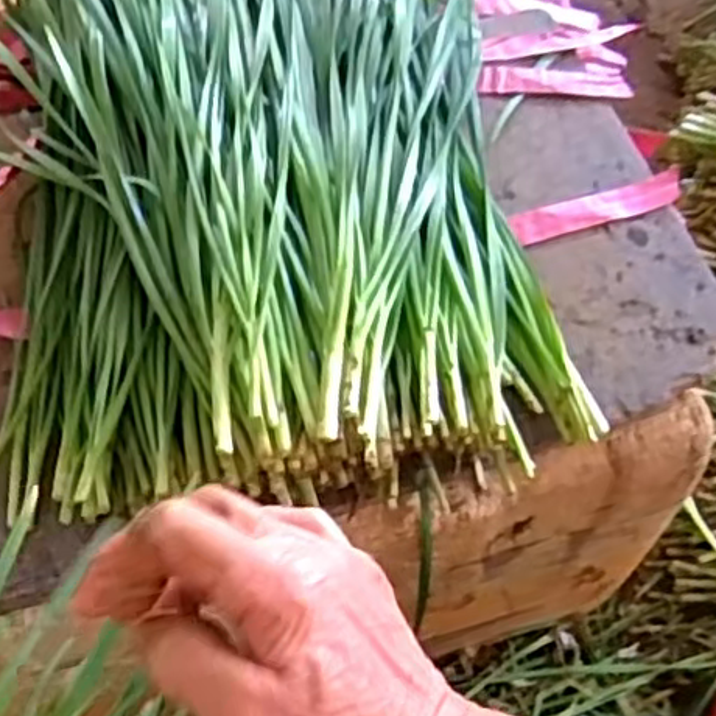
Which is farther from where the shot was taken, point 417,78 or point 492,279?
point 417,78

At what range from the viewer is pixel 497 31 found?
593 millimetres

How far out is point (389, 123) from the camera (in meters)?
0.483

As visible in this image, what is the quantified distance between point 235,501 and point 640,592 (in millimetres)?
502

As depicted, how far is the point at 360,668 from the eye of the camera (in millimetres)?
271

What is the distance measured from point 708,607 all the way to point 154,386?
0.494m

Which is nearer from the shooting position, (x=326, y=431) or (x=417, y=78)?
(x=326, y=431)

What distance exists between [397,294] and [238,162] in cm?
9.6

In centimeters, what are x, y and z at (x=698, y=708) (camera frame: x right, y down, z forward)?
(24.3, 25.1, 65.6)

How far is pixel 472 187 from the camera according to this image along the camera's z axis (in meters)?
0.488

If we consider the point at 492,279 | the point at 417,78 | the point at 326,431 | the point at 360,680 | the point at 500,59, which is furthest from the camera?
the point at 500,59

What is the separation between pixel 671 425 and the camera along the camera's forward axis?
480mm

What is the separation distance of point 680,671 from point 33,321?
52.0cm

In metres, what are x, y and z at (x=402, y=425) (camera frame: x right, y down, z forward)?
(0.019, 0.029, 0.401)

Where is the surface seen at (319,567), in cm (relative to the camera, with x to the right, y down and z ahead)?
(-1.2, 6.4, 28.4)

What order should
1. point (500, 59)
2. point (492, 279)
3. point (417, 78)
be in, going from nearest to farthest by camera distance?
point (492, 279) → point (417, 78) → point (500, 59)

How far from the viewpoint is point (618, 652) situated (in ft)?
2.270

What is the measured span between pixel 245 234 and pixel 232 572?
0.174 meters

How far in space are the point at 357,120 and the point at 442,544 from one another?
22.0cm

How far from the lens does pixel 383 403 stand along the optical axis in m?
0.396

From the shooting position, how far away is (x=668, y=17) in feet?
3.372

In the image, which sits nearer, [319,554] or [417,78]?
[319,554]

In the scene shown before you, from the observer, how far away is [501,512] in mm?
470
